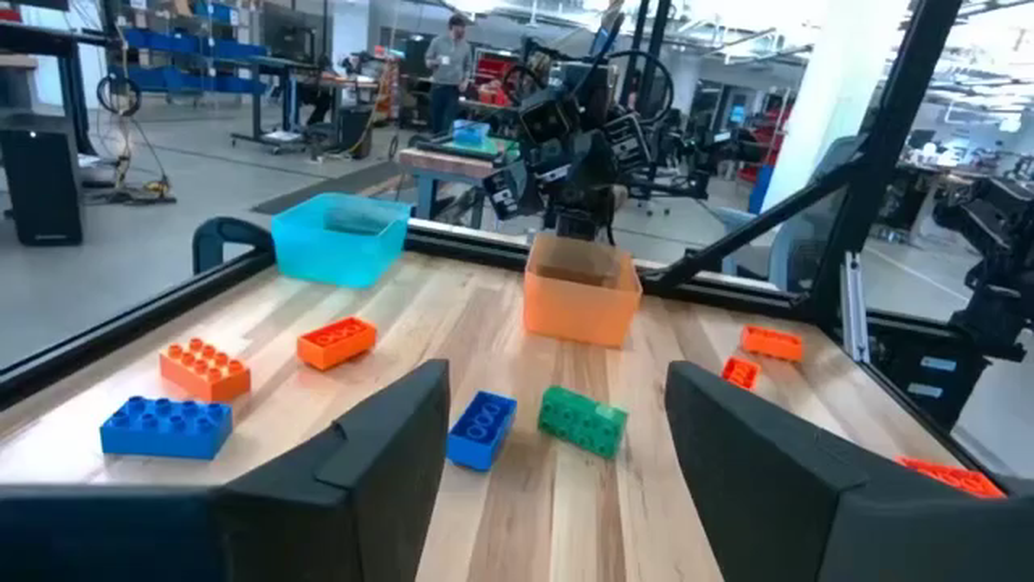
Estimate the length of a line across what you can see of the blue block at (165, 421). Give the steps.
Actual span ≈ 3.6 cm
Opposite edges: (164, 456), (167, 400)
Span in pixels = √((167 - 164)² + (456 - 400)²) = 56 px
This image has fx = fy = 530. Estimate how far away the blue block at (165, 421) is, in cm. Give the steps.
Depth = focal length × actual span / span in pixels = 530 × 3.6 / 56 = 34.1 cm
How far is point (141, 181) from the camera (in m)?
3.800
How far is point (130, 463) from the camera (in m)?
0.311
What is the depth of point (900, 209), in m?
4.059
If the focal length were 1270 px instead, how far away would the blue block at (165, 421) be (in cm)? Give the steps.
Depth = focal length × actual span / span in pixels = 1270 × 3.6 / 56 = 81.6 cm
